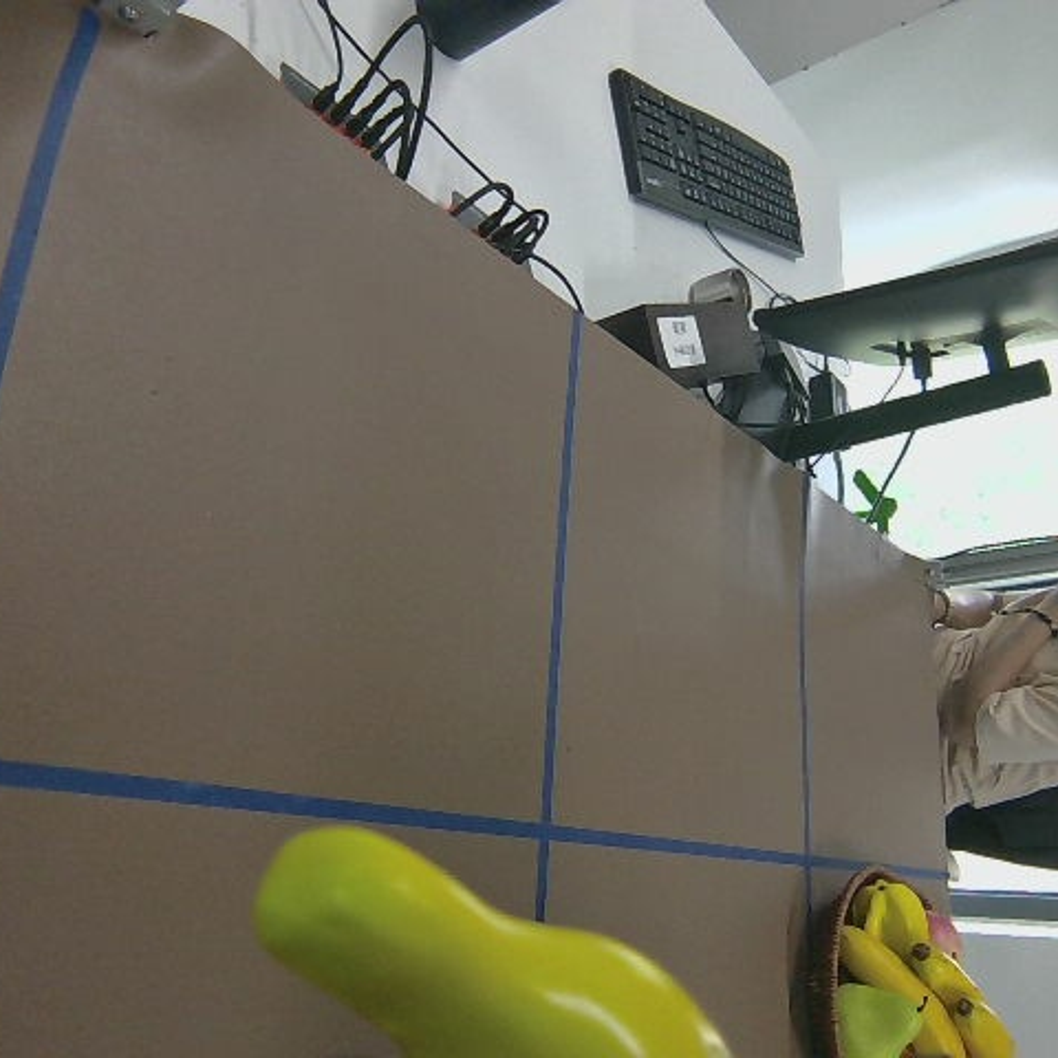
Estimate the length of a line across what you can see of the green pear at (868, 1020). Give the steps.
Real size ≈ 7.0 cm
Opposite edges: (838, 1020), (920, 1020)
Apparent size = 920 - 838 = 82 px
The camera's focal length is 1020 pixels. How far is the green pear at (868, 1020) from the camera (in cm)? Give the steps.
Distance from the camera = focal length * real size / apparent size = 1020 * 7.0 / 82 = 87.1 cm
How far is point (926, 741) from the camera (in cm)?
127.9
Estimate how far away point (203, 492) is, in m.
0.514
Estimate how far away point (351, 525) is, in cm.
58.7
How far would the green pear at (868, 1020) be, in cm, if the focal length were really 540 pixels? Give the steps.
Distance from the camera = focal length * real size / apparent size = 540 * 7.0 / 82 = 46.1 cm
